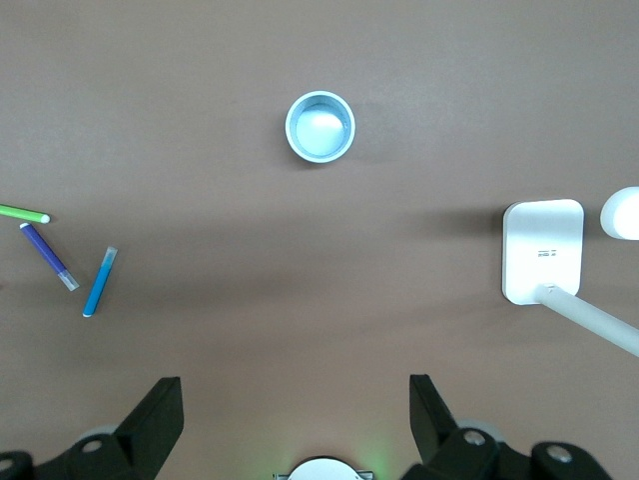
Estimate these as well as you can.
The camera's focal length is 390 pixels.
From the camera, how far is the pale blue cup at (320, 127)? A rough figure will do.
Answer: 58cm or so.
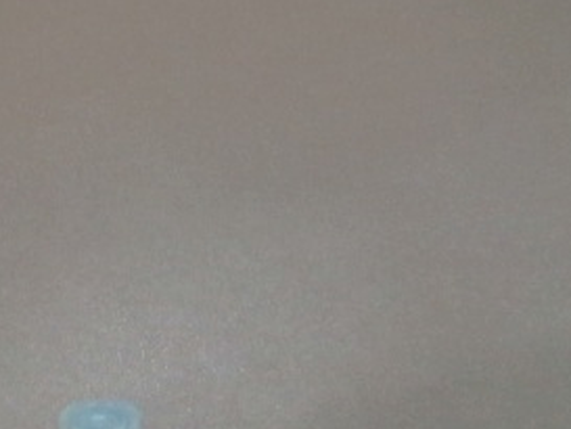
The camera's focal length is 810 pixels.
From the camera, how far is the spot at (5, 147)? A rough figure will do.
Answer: 29cm or so.
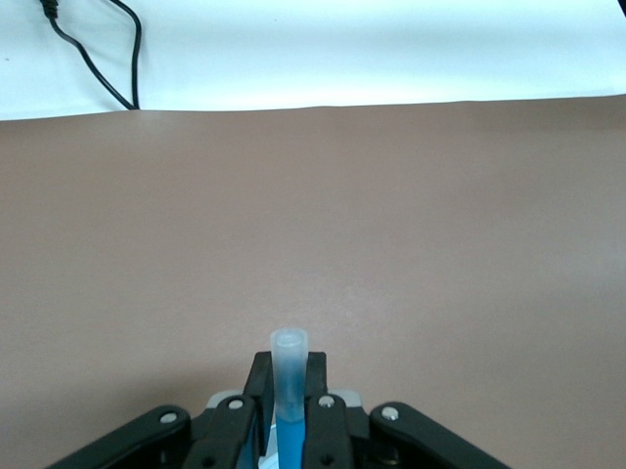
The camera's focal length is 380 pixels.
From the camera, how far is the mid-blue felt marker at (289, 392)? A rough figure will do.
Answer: 15cm or so.
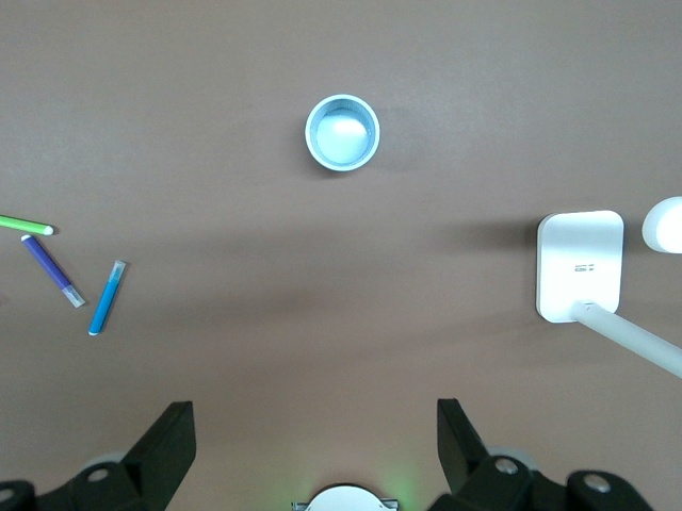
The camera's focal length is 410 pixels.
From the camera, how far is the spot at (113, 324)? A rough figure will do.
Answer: 66cm or so.
